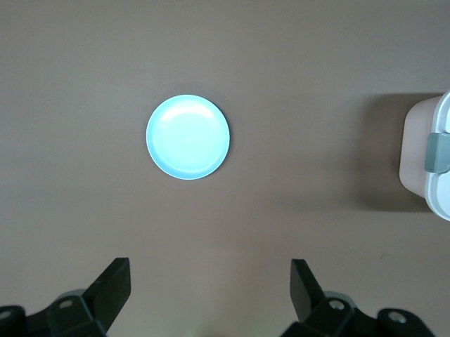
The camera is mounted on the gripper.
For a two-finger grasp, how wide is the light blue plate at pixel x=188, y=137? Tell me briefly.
Probably around 18.5 cm.

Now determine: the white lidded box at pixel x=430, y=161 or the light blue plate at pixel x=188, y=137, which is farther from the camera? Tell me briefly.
The light blue plate is farther.

